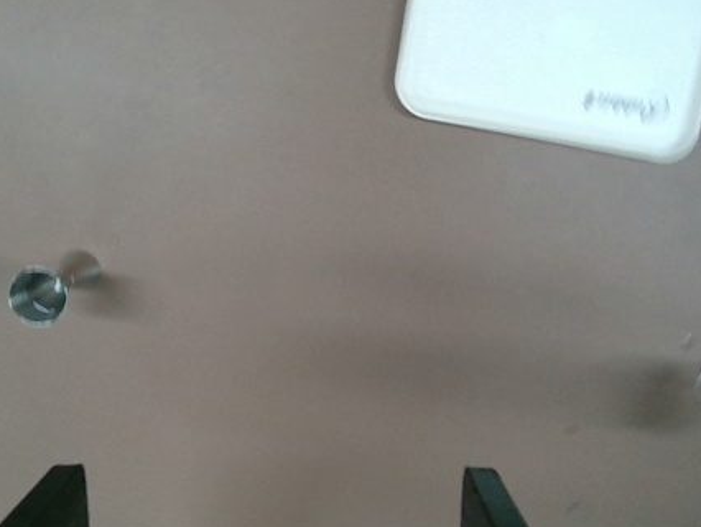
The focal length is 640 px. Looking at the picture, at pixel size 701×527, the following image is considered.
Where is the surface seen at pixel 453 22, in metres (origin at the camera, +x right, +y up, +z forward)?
(0.097, 0.230, 0.613)

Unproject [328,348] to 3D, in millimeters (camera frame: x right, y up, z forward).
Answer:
(-24, -87, 656)

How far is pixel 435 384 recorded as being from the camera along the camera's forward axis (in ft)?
2.214

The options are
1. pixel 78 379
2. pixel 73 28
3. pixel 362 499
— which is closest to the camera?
pixel 73 28

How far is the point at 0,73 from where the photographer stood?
0.577 m

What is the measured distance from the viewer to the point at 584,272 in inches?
26.49

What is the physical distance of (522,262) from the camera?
0.664 m

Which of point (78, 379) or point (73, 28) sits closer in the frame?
point (73, 28)

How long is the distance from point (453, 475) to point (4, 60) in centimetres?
61.5

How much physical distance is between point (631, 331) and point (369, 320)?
11.02 inches

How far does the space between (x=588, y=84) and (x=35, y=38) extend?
531 mm

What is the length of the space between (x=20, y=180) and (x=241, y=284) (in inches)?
9.24

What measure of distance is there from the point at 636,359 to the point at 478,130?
11.82 inches

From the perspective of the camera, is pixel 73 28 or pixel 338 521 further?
pixel 338 521

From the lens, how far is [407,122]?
62.7cm

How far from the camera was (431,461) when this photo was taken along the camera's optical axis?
27.13 inches

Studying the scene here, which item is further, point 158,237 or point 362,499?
point 362,499

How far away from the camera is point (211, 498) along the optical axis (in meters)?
0.668

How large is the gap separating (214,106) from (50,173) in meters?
0.172

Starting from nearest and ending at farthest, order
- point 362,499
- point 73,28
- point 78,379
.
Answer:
point 73,28 < point 78,379 < point 362,499

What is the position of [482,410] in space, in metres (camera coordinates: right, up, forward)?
(0.140, -0.157, 0.686)

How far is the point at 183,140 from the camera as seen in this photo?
606 millimetres

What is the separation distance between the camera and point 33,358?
2.048 ft
